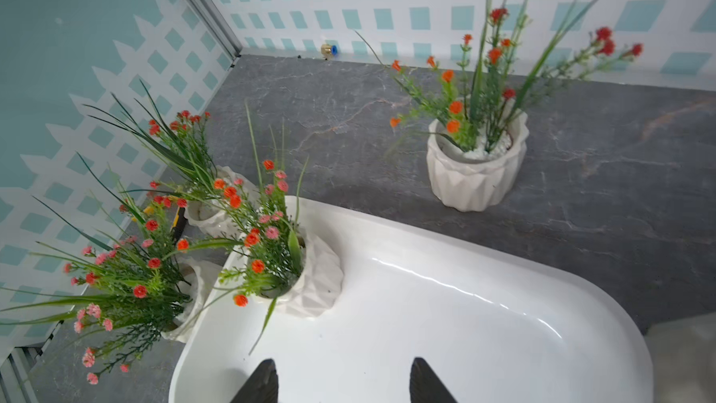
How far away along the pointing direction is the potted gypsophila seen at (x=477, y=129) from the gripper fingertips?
18.7 centimetres
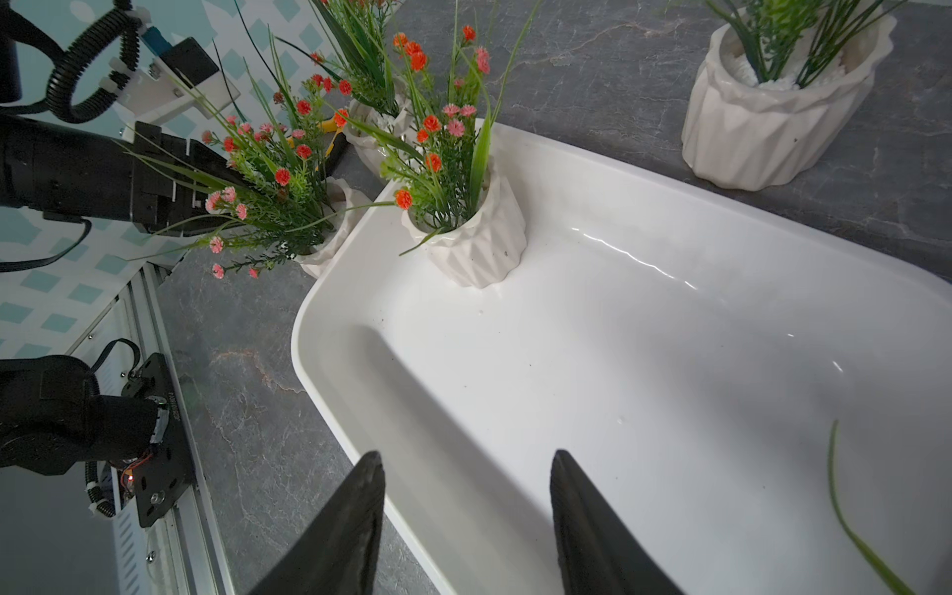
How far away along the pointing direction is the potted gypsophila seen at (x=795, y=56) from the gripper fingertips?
17.5 centimetres
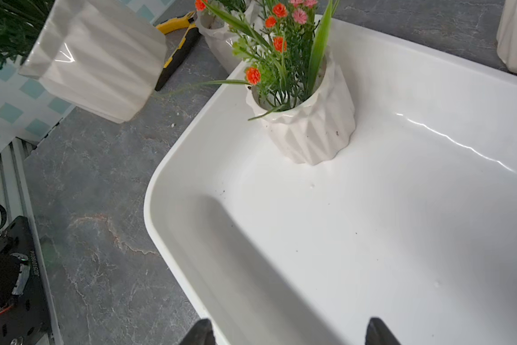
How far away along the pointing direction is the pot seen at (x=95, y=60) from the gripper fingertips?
18.5 centimetres
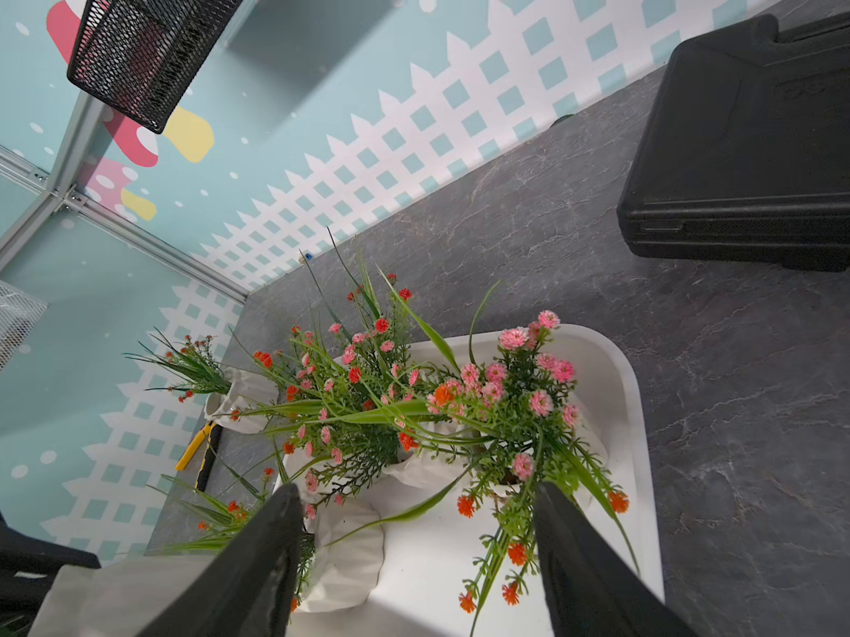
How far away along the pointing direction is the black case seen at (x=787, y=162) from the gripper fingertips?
17.9 centimetres
